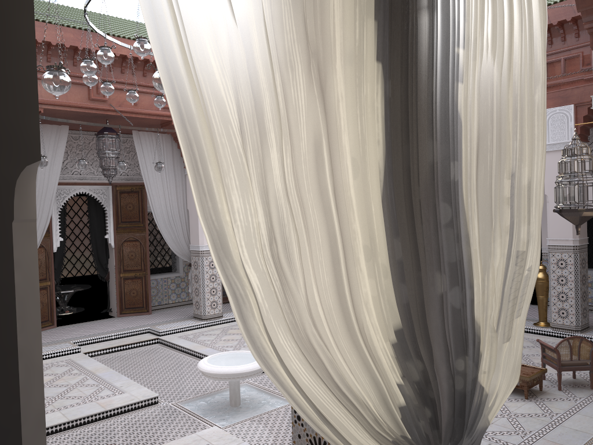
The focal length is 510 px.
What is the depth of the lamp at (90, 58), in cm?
278.0
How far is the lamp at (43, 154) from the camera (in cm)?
351.0
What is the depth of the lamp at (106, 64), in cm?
301.5
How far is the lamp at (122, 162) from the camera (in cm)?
399.7
